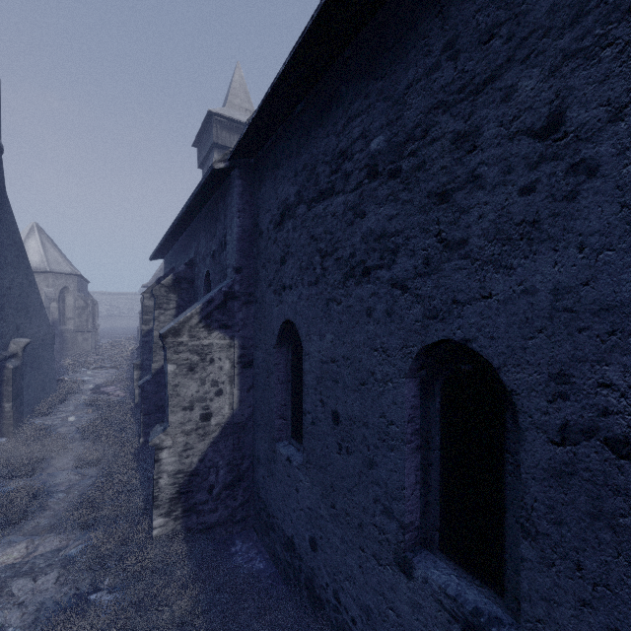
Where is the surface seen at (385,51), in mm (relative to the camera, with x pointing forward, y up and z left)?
(3066, 2563, -685)

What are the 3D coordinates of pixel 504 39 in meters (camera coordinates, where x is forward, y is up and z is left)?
(2.11, 1.84, -1.26)

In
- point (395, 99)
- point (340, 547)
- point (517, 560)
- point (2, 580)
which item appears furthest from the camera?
point (2, 580)

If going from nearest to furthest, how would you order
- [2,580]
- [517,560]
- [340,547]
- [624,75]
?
1. [624,75]
2. [517,560]
3. [340,547]
4. [2,580]

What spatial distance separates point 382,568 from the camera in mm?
3137

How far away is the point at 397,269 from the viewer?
116 inches

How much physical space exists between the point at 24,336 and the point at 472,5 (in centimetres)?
1590

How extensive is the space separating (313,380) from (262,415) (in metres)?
2.08

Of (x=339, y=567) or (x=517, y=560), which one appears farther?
(x=339, y=567)

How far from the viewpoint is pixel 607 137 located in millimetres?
1661

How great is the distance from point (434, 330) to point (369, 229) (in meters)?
1.30

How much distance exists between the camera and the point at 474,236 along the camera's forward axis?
229 cm

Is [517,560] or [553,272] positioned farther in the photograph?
[517,560]

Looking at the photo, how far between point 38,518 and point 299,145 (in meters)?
8.91

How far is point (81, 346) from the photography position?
29.6 meters

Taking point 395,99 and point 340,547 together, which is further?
point 340,547

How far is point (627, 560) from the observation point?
5.25ft

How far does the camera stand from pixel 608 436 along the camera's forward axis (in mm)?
1662

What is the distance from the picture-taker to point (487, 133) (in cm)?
221

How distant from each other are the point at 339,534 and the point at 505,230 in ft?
12.2

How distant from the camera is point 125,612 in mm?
4391

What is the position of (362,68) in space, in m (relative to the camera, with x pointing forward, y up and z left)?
(3.37, 2.64, -0.50)

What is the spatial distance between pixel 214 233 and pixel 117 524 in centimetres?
623
